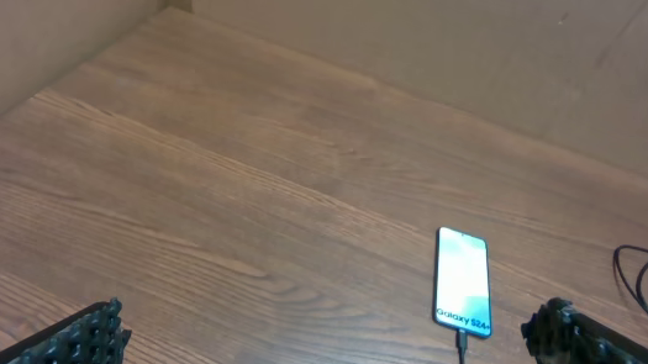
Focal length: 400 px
farther one between pixel <256, 321> and pixel <315, 98>: Pixel <315, 98>.
pixel <198, 320> camera depth: 44.5 cm.
3D dist pixel <254, 111> to pixel <73, 8>: 34.1 cm.
range to pixel <73, 8>: 65.0 cm.
